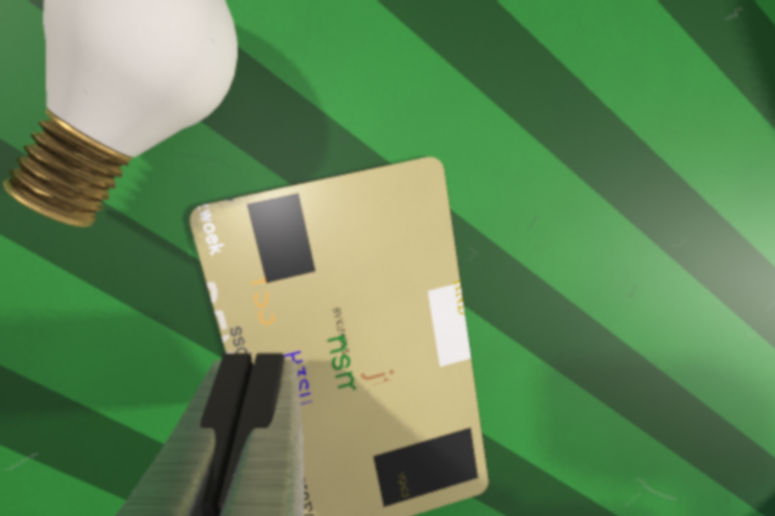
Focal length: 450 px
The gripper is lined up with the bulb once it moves 0.015 m left and 0.056 m up.
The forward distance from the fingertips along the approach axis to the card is 0.014 m.
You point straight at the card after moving 0.020 m right and 0.003 m up.
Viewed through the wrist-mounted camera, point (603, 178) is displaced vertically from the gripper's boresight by 0.031 m up.
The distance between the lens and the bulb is 0.063 m.
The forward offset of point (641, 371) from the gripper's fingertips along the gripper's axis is 0.023 m.
